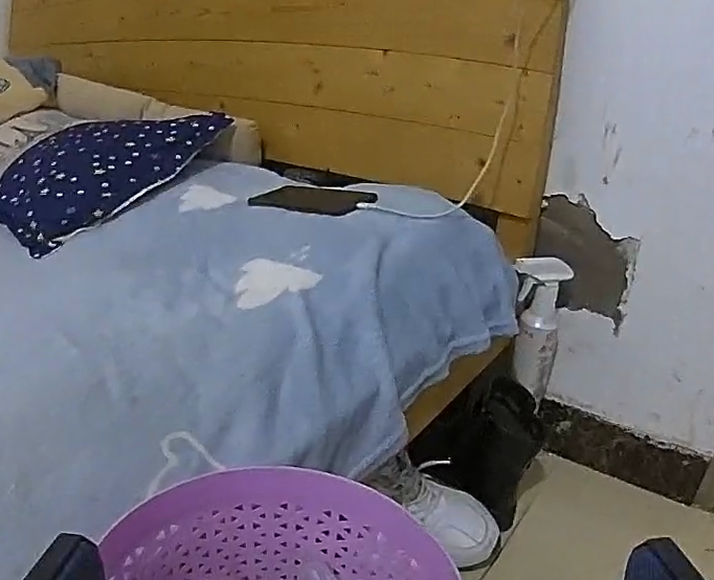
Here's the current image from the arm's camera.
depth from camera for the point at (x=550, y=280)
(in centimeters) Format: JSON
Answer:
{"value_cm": 83.3}
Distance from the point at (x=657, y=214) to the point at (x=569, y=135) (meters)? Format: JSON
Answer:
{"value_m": 0.161}
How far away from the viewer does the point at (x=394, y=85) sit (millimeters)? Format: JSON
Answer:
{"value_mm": 876}
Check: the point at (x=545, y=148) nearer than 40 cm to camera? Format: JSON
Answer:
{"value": false}
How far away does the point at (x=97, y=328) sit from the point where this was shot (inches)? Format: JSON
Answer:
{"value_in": 21.9}
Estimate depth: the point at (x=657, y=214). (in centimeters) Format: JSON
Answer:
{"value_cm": 79.9}
